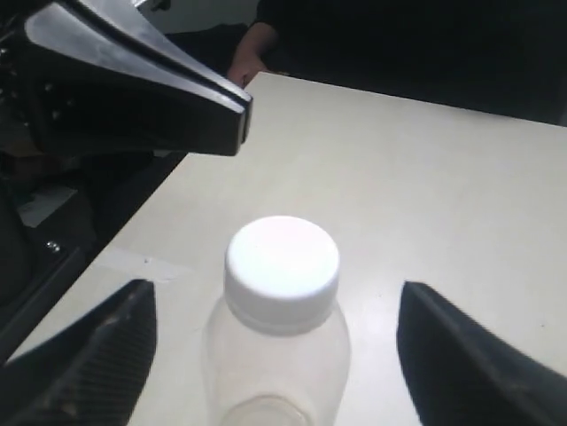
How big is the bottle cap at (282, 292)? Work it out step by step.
Actual size ~ 4.1 cm
Opposite edges: (282, 216), (282, 335)
Apparent size = 335 - 216 = 119 px
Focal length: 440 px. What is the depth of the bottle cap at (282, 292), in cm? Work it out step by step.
Distance from the camera = focal length * actual size / apparent size = 440 * 4.1 / 119 = 15.2 cm
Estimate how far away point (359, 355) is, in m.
0.294
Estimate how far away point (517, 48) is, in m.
0.536
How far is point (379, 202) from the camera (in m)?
0.423
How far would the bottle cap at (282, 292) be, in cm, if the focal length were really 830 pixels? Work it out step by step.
Distance from the camera = focal length * actual size / apparent size = 830 * 4.1 / 119 = 28.6 cm
